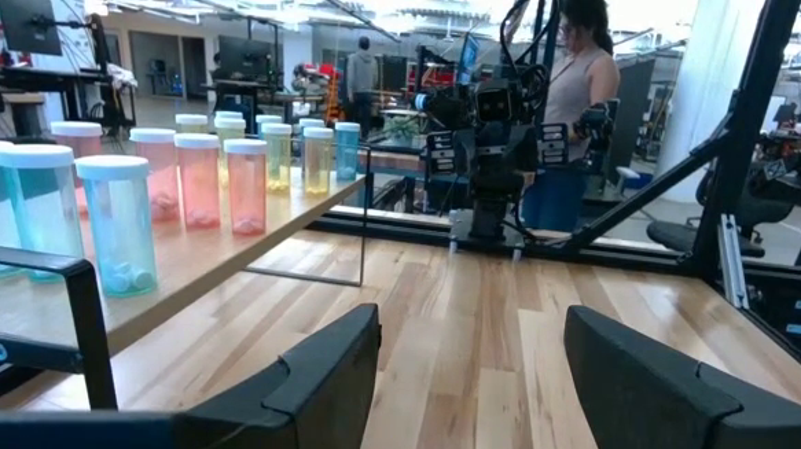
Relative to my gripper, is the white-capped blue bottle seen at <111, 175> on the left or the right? Left.
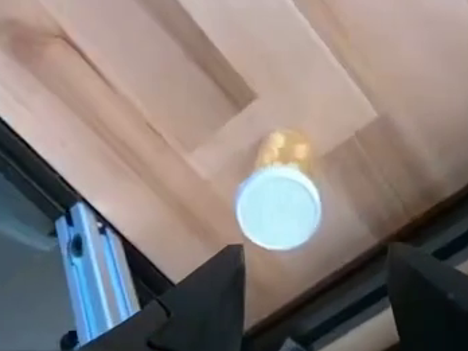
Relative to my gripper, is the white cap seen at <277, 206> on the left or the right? Left.
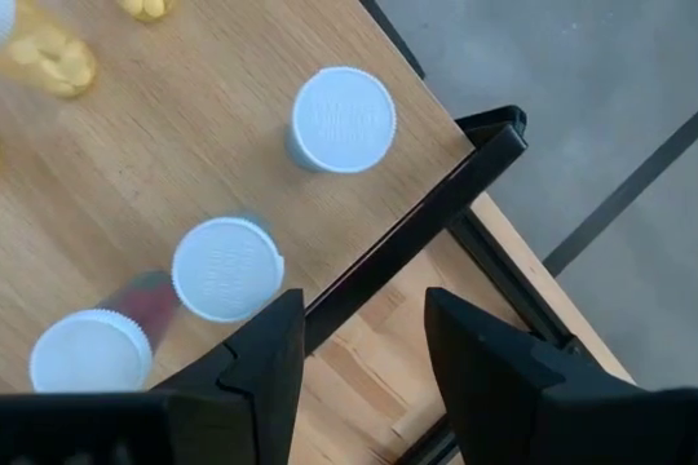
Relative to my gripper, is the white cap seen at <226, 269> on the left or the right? Left.
